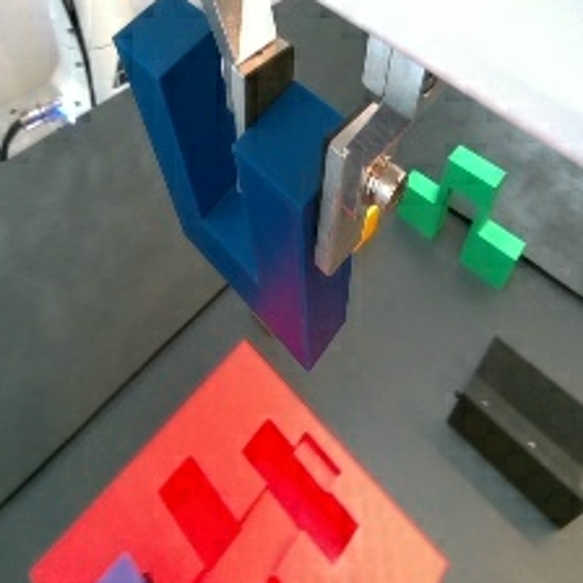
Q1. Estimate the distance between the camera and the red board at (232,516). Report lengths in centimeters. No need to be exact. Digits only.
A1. 33

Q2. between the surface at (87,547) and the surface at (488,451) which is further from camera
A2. surface at (488,451)

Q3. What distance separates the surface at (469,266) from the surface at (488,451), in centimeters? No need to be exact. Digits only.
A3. 20

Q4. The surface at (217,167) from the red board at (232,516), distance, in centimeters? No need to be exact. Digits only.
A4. 23

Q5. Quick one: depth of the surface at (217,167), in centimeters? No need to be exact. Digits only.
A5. 20

